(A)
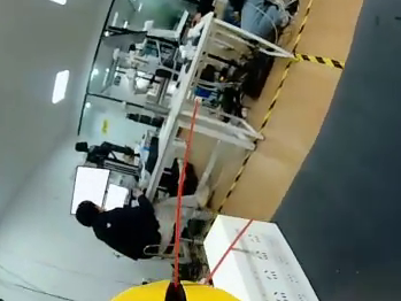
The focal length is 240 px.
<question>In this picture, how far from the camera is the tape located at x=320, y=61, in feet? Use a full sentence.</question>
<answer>From the look of it, the tape located at x=320, y=61 is 4.7 feet from the camera.</answer>
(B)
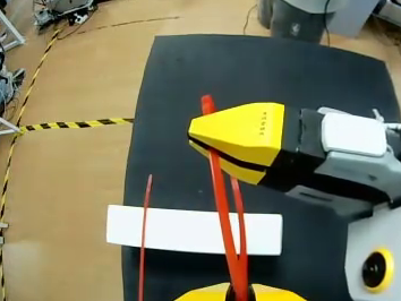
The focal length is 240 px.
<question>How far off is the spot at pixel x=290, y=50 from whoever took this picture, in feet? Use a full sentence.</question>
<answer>The image puts the spot at pixel x=290, y=50 at a depth of 1.9 feet.</answer>
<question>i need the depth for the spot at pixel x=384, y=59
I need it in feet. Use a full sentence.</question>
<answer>Along the camera's viewing axis, the spot at pixel x=384, y=59 is 4.8 feet out.</answer>
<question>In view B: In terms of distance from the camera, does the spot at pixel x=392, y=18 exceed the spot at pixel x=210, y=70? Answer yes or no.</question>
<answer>Yes</answer>
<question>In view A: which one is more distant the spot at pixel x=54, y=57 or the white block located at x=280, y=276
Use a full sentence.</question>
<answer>Comparing how far the spot at pixel x=54, y=57 and the white block located at x=280, y=276 are from the camera, the farther is the spot at pixel x=54, y=57.</answer>
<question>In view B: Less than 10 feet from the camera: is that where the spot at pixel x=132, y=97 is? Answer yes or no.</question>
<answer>Yes</answer>
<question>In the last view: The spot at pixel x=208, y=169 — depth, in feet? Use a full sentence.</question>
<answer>From the look of it, the spot at pixel x=208, y=169 is 1.6 feet from the camera.</answer>
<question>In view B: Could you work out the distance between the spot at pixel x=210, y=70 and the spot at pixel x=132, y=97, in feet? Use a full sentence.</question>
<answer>The Euclidean distance from the spot at pixel x=210, y=70 to the spot at pixel x=132, y=97 measures 3.4 feet.</answer>
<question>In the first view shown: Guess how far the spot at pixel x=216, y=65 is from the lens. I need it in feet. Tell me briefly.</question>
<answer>The spot at pixel x=216, y=65 sits 10.9 feet from the camera.</answer>
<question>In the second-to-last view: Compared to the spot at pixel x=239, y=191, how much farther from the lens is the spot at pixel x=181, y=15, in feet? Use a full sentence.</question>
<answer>From the camera, the spot at pixel x=181, y=15 is more distant than the spot at pixel x=239, y=191 by 10.2 feet.</answer>
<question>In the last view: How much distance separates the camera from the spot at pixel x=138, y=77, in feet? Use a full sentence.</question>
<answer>The camera sees the spot at pixel x=138, y=77 at a depth of 5.0 feet.</answer>
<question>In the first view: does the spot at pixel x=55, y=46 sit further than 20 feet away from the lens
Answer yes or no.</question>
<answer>No</answer>
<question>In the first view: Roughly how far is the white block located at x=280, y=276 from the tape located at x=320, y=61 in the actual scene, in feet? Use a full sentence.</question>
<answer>Going straight from the white block located at x=280, y=276 to the tape located at x=320, y=61 covers 5.2 feet.</answer>
